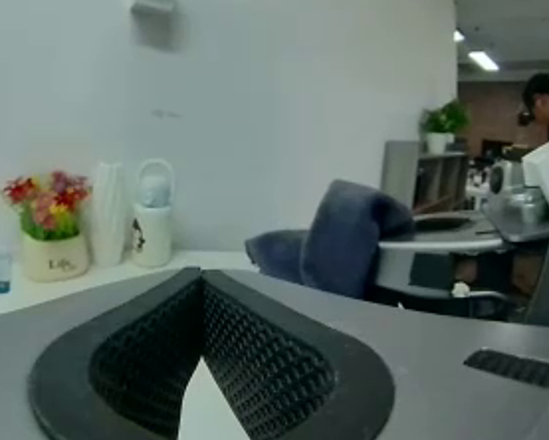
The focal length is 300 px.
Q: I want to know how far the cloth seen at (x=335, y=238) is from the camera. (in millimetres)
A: About 182 millimetres from the camera.
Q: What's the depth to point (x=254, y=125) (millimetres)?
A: It's roughly 779 millimetres from the lens.
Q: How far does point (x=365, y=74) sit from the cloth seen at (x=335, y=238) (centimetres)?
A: I'd say 107.5 centimetres.
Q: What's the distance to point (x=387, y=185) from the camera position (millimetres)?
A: Roughly 1290 millimetres from the viewpoint.
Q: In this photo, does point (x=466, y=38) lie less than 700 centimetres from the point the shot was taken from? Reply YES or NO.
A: YES
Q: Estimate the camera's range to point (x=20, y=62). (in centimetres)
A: Around 37.0 centimetres.
